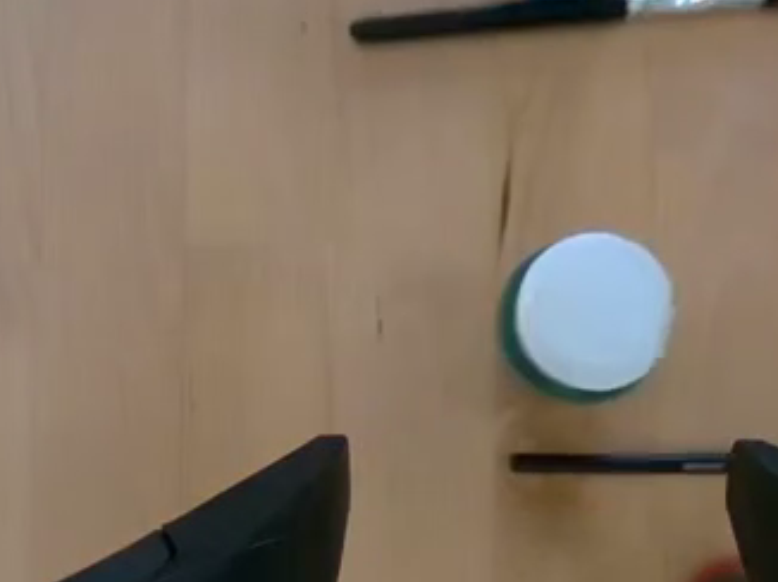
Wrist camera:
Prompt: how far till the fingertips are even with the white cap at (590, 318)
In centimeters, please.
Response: 2.7 centimeters

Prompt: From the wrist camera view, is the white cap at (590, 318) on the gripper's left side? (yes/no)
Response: No

